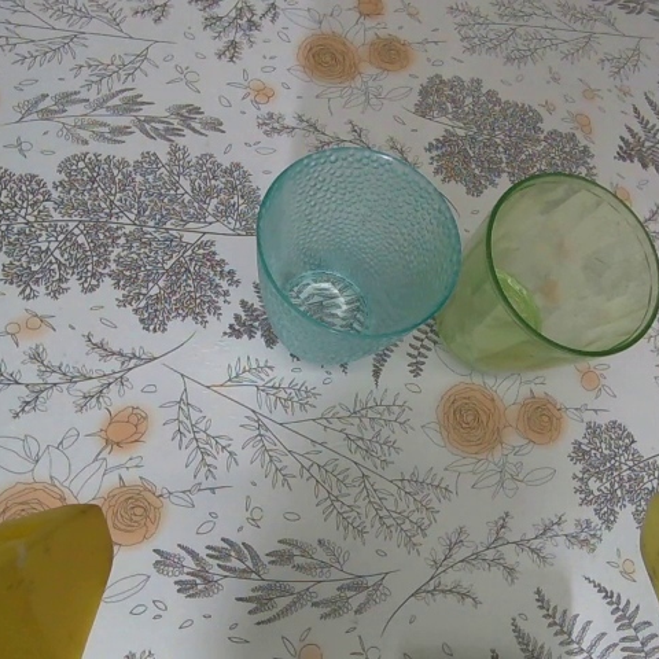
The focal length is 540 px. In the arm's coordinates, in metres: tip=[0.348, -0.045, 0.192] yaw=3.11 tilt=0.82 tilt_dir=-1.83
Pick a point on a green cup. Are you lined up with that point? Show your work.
Green cup: pixel (559, 284)
Where the gripper would land if it went straight down: (285, 521)
Offset right in the image: about 0.138 m
Offset up in the image: about 0.118 m
Image right, in the arm's axes = (cos(yaw), sin(yaw)) = (cos(3.11), sin(3.11)) = (-1.000, 0.032)
Image up, in the arm's axes = (-sin(yaw), cos(yaw)) = (-0.032, -1.000)
Move = offset right * image right + offset up * image up = 0.138 * (-1.000, 0.032) + 0.118 * (-0.032, -1.000) = (-0.142, -0.114) m
Goal = tip + move = (0.348, -0.045) + (-0.142, -0.114) = (0.206, -0.159) m
Distance to move = sqrt((-0.142)^2 + (-0.114)^2) = 0.182 m
Lined up (within 0.02 m)? 0.182 >= 0.02, so no
